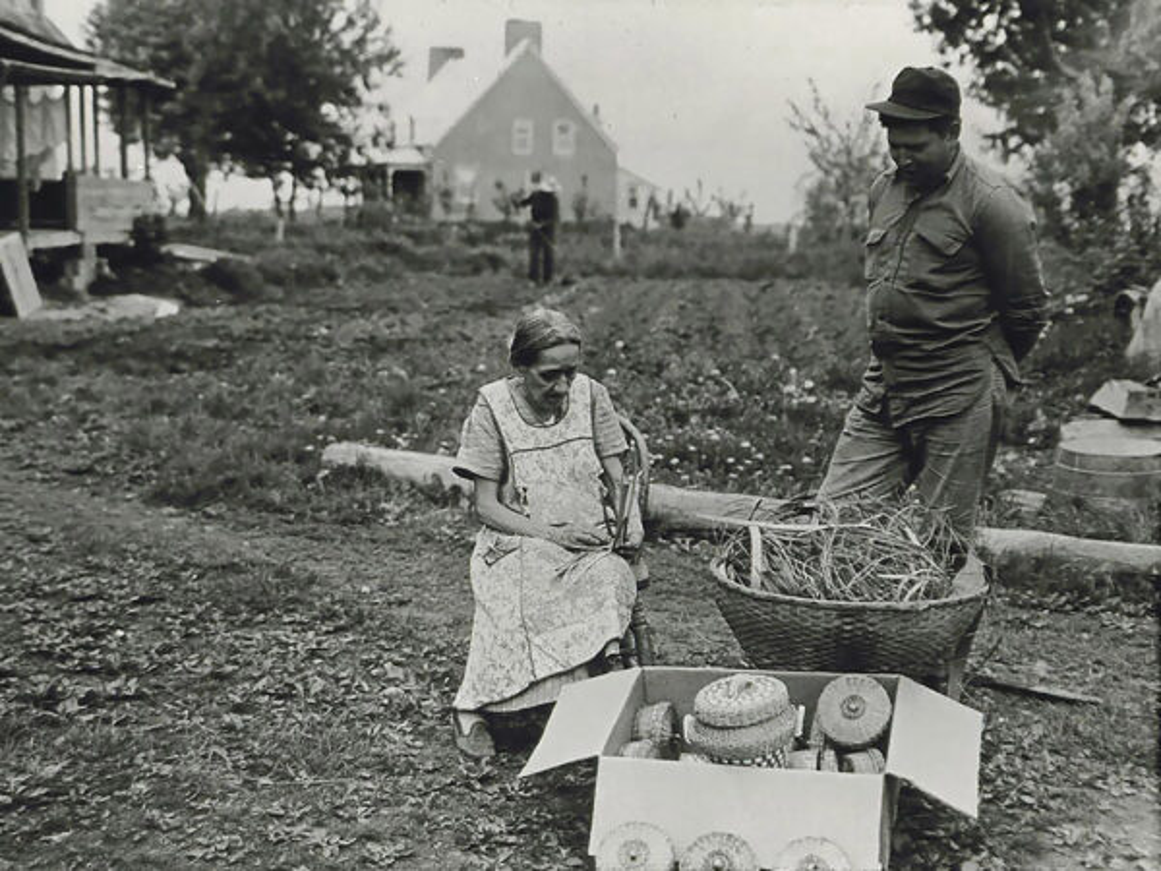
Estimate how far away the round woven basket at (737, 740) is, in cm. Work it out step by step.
Edges: (686, 742), (795, 733)
Real span ≈ 29.4 cm
Span in the image = √((795 - 686)² + (742 - 733)²) = 109 px
Focal length ≈ 1320 px
Distance from the camera = focal length · real span / span in the image = 1320 · 29.4 / 109 = 356.0 cm
